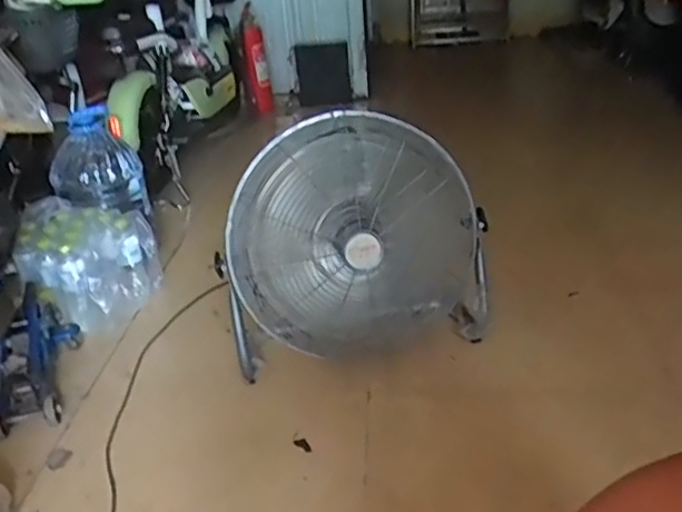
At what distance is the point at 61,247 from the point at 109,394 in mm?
354

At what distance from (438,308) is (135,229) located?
2.393 feet

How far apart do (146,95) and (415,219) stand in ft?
3.37

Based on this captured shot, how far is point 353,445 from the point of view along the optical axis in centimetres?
119.2

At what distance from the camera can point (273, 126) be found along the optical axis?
107.05 inches

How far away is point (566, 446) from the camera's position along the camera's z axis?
130.8 centimetres

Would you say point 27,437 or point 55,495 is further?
point 27,437

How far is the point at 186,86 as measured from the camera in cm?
214.7

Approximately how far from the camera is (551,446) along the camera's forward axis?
1289mm

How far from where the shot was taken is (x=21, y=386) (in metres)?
1.25

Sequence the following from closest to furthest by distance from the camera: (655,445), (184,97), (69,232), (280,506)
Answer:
1. (280,506)
2. (655,445)
3. (69,232)
4. (184,97)

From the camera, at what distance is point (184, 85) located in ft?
7.03

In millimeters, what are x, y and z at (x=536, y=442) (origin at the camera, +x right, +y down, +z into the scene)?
(386, 367, 1294)

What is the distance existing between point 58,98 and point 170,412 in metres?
1.21

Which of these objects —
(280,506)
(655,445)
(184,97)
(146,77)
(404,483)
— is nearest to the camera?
(280,506)

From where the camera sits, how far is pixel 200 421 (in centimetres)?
125.8

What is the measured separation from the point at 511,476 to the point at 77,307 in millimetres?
1011

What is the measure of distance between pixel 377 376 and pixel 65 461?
1.963 ft

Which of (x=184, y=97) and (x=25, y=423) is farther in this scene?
(x=184, y=97)

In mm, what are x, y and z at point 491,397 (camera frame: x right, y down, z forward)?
(309, 292, 1352)

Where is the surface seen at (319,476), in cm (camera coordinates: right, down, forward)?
(-3.6, 37.9, 113.1)

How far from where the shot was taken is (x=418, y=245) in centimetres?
133.4

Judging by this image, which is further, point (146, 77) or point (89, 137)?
point (146, 77)
